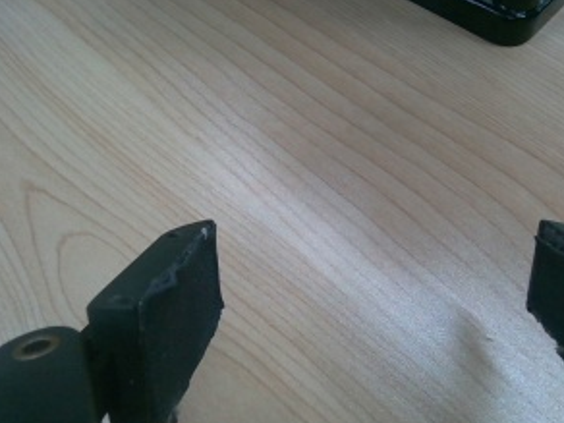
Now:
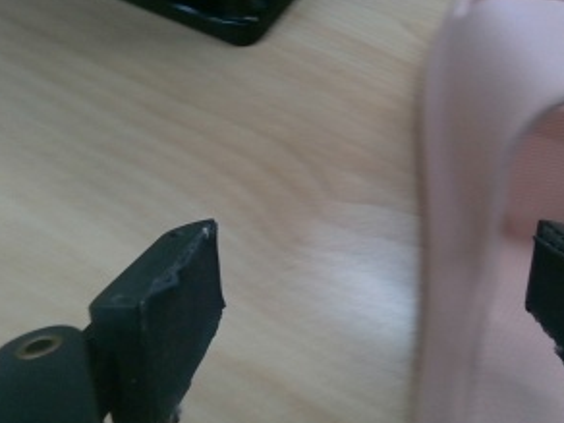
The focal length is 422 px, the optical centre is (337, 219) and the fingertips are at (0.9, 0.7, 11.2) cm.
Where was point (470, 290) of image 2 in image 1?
out of view
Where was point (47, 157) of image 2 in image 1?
[271, 135]
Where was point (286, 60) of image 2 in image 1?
[558, 71]
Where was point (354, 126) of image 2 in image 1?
out of view
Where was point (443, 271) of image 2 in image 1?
out of view
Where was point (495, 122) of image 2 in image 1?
out of view
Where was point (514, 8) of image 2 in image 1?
out of view
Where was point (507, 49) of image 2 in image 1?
out of view
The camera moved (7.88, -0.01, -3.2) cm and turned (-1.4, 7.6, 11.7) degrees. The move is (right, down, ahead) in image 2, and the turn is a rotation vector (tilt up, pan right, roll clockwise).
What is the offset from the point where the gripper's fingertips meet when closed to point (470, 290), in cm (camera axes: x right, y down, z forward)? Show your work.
Match in image 1: out of view, so can't triangulate
Depth by eye ~ 13.5 cm
Right of the camera = (x - centre x) * depth / focal length = (470 - 337) * 13.5 / 422 = 4.3 cm
Down from the camera = (y - centre y) * depth / focal length = (290 - 219) * 13.5 / 422 = 2.3 cm
From the fingertips = (right, down, depth) - fingertips = (4.3, 2.3, 13.5) - (0.9, 0.7, 11.2) = (3.4, 1.6, 2.3) cm
If I closed now, would that point be between the fingertips? no
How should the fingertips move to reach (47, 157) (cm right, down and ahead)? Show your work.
Match in image 1: (271, 135)
Lens distortion: small
With the camera's turn undone = (271, 135) rotated by (1.4, -7.6, -11.7) degrees = (194, 143)
Shift in x = 194 - 47 = 147 px
Pixels from centre = 194 - 337 = -143 px
Depth = (focal length * move right - pixels from centre * move ahead) / shift = (422 * 7.88 - (-143) * (-3.2)) / 147 = (3325.36 - 457.6) / 147 = 2867.76 / 147 = 19.5 cm
Right of the camera ~ -13.6 cm
Down from the camera ~ -2.9 cm
From the fingertips = (right, down, depth) - fingertips = (-13.6, -2.9, 19.5) - (0.9, 0.7, 11.2) = (-14.5, -3.6, 8.3) cm
If I closed now, would that point be between the fingertips? no
